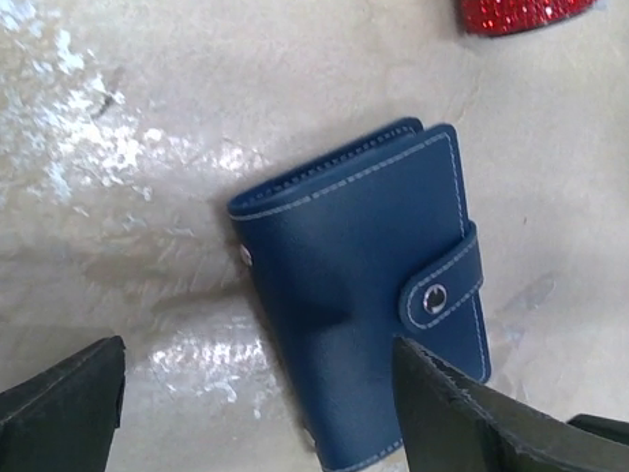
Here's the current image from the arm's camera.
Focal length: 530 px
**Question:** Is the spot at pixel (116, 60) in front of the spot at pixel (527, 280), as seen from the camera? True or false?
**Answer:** True

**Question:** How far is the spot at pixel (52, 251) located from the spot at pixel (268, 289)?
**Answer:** 6 centimetres

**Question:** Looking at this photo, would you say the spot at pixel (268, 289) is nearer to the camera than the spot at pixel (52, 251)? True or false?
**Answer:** False

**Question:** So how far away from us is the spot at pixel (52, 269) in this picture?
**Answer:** 13 centimetres

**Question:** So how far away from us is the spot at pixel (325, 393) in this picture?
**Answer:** 17 centimetres

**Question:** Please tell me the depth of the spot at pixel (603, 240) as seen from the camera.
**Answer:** 26 centimetres

